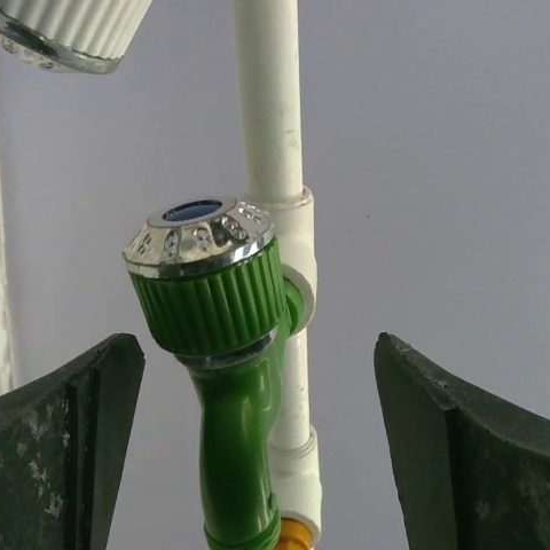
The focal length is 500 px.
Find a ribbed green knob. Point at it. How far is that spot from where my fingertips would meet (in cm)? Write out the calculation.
Where the fingertips would meet: at (257, 341), depth ~ 14.9 cm
Ribbed green knob: at (202, 251), depth ~ 10.9 cm
Forward = object depth - fingertip depth = 10.9 - 14.9 = -4.0 cm
Right of the fingertips ~ -1.1 cm
Down from the fingertips ~ -2.5 cm
Distance = sqrt(forward**2 + right**2 + down**2) = sqrt((-4.0)**2 + (-1.1)**2 + (-2.5)**2) = 4.8 cm
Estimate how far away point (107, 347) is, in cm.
12.9
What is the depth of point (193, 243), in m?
0.11
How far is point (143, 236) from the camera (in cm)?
11.8
